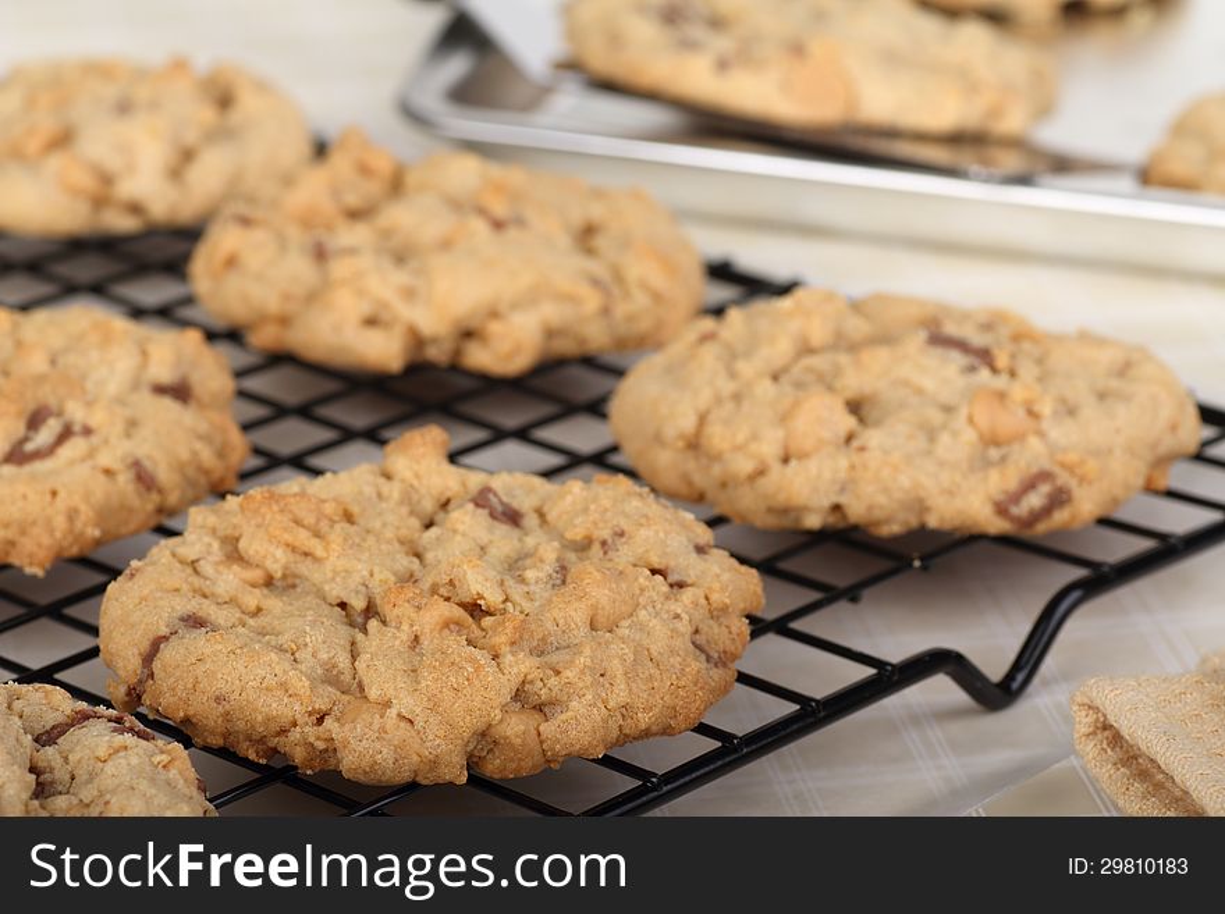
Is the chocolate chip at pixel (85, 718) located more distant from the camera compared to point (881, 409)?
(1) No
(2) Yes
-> (1) No
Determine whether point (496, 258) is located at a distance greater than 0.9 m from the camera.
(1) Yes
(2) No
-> (2) No
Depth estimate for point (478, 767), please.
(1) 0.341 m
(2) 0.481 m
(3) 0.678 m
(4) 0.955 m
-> (1) 0.341 m
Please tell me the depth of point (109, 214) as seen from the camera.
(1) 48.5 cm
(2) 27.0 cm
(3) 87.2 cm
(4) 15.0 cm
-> (1) 48.5 cm
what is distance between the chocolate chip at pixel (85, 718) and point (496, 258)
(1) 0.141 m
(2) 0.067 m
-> (1) 0.141 m
